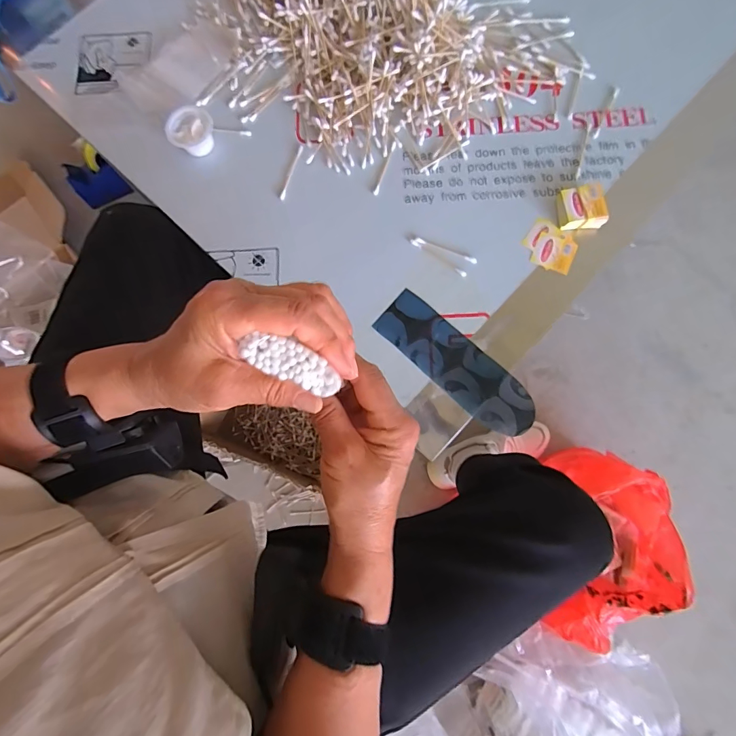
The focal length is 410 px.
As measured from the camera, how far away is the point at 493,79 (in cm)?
48.3

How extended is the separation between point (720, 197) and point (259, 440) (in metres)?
1.145

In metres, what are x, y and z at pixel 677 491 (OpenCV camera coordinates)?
(0.620, 0.248, 0.820)

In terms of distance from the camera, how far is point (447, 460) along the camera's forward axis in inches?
30.64

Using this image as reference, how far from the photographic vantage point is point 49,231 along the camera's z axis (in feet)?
3.298

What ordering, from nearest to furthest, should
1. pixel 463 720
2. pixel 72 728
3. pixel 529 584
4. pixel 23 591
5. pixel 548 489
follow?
pixel 72 728 → pixel 23 591 → pixel 529 584 → pixel 548 489 → pixel 463 720

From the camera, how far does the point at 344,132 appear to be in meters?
0.480

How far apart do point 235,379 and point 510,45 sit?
0.549m

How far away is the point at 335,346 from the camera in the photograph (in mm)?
228

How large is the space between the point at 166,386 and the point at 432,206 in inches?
14.49

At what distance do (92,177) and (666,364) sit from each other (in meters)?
1.326

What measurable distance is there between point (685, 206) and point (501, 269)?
76.2 centimetres

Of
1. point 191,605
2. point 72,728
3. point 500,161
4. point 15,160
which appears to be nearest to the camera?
point 72,728

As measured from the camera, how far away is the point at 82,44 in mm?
530

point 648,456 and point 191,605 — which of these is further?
point 648,456

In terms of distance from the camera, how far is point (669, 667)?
73.9 centimetres

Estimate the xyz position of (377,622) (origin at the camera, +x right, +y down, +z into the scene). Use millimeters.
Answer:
(6, 153, 246)

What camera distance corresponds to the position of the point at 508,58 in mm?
499

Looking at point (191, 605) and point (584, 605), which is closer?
point (191, 605)

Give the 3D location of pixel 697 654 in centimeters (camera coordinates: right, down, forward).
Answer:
(61.0, 53.1, 75.6)

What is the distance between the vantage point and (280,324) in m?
0.212

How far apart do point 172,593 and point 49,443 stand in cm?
12.3

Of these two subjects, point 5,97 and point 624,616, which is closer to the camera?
point 5,97
